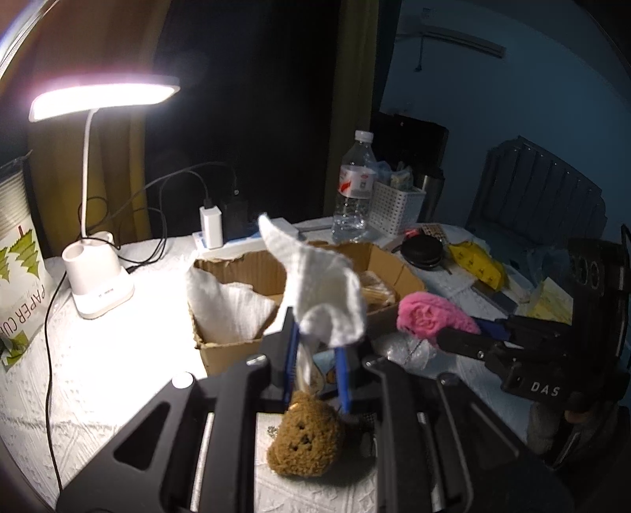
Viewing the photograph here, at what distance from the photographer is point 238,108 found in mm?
688

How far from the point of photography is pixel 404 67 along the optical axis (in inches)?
61.89

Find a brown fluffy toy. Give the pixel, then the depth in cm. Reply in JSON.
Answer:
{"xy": [306, 442], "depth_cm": 13.8}

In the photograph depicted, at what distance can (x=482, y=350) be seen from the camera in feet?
0.422

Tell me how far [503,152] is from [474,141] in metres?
0.277

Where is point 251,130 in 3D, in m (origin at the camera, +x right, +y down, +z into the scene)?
(-0.222, -0.446, 0.761)

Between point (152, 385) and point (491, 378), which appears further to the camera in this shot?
point (491, 378)

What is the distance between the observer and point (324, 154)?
1014 millimetres

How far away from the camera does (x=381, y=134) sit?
1568 millimetres

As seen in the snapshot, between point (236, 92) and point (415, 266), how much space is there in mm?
762

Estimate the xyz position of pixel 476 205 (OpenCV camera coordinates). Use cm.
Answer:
(143.6, -44.1, 174.3)

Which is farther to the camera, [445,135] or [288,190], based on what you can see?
[445,135]

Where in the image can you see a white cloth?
(320, 292)

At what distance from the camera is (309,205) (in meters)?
1.101

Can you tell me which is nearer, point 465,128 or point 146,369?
point 146,369

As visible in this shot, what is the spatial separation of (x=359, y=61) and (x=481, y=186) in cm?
156.1

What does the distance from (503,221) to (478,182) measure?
41.5 centimetres

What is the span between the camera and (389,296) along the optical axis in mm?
307

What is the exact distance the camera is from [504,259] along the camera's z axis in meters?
1.285

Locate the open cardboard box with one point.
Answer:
(233, 355)

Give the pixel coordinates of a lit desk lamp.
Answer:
[99,292]
